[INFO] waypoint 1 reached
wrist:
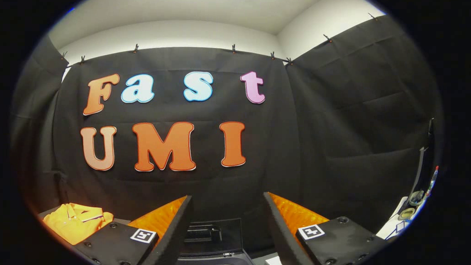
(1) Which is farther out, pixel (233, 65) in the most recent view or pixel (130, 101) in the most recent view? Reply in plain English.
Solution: Probably pixel (233, 65) in the most recent view.
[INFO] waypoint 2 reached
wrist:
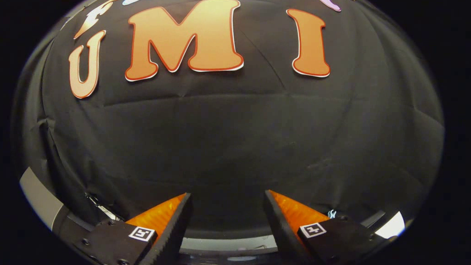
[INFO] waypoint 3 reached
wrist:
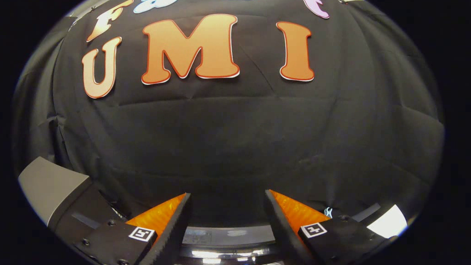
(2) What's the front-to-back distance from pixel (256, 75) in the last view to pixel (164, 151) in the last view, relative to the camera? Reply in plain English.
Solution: Approximately 7.8 cm.
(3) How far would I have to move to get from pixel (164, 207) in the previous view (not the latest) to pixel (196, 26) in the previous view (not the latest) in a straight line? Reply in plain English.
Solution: Roughly 49.6 cm in a straight line.
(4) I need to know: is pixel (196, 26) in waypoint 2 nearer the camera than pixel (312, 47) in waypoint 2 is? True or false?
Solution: true
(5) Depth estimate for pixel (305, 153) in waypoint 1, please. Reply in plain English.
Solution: That's 105.7 cm.
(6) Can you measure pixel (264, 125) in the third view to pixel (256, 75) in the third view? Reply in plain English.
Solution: Roughly 22.4 cm.
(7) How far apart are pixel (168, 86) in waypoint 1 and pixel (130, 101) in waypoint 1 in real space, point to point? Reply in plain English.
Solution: Best guess: 28.0 cm.
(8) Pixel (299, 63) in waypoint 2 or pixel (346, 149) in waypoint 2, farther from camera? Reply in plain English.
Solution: Pixel (346, 149) in waypoint 2.
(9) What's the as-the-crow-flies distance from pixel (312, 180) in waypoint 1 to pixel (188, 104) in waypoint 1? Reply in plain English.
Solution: About 108.1 cm, straight-line.
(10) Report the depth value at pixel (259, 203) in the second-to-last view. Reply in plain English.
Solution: Looks like 64.6 cm.
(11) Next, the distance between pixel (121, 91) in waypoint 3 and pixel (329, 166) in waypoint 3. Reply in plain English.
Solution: 113.3 cm or so.
